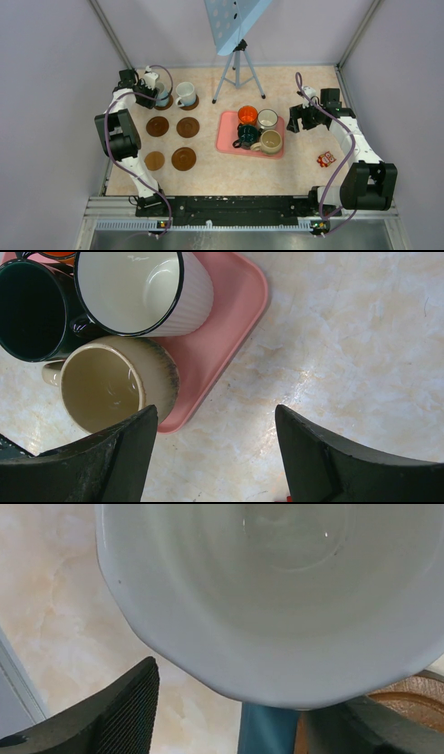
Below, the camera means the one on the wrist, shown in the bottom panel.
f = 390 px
the round brown wooden coaster at [427, 708] L-R distance from jaws (m; positive means right): +0.098
remaining TCP advance to the round brown wooden coaster at [427, 708] (m): 0.008
